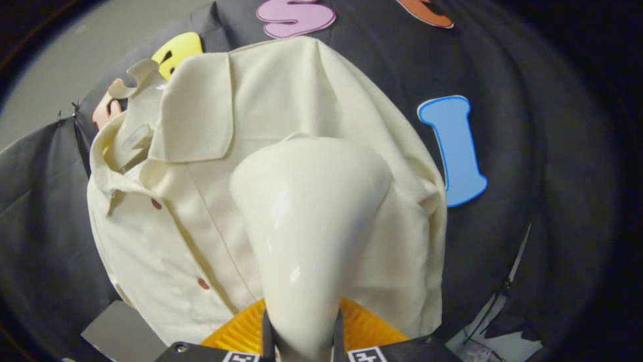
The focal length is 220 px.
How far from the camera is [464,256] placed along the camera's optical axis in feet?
1.31

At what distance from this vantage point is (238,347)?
6.1 cm

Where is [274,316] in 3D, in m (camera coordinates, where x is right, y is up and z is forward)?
(-0.023, -0.080, 0.089)

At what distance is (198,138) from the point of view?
0.16m

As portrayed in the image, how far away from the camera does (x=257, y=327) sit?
0.08m

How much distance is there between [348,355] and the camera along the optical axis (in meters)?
0.05

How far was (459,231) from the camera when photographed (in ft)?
1.32

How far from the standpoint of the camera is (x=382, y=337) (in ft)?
0.23

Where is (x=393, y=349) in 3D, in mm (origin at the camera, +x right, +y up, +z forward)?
(29, -70, 53)

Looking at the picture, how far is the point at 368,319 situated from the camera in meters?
0.09

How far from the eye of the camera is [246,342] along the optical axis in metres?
0.07
